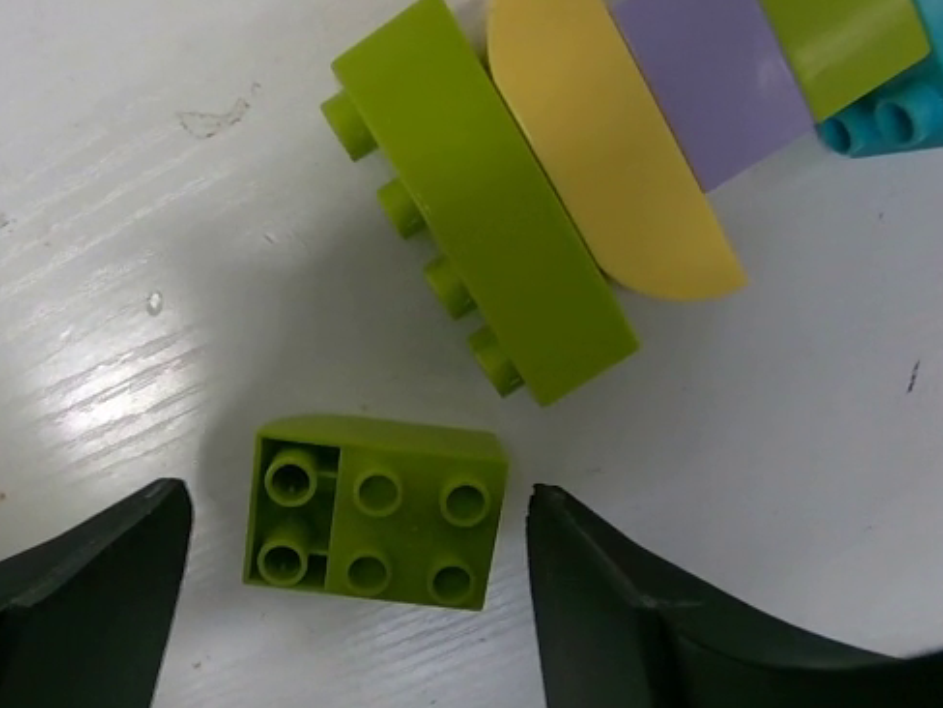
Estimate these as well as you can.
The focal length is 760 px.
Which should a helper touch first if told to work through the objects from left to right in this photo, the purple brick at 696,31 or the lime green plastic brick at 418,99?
the lime green plastic brick
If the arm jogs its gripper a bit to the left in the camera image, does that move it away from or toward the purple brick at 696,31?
away from
